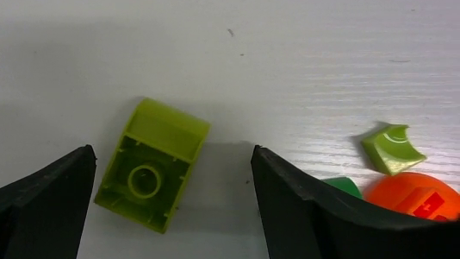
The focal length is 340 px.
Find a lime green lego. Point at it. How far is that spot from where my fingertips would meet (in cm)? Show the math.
Where the fingertips would meet: pixel (172, 155), depth ≈ 14.9 cm
Lime green lego: pixel (146, 175), depth ≈ 14.1 cm
Ahead = object depth - fingertip depth = 14.1 - 14.9 = -0.8 cm
Right of the fingertips ≈ -1.0 cm
Down from the fingertips ≈ 0.7 cm
Straight-line distance = √(ahead² + right² + down²) = √((-0.8)² + (-1.0)² + 0.7²) = 1.5 cm
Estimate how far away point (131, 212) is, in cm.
13.6
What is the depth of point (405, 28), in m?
0.148
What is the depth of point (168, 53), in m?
0.157
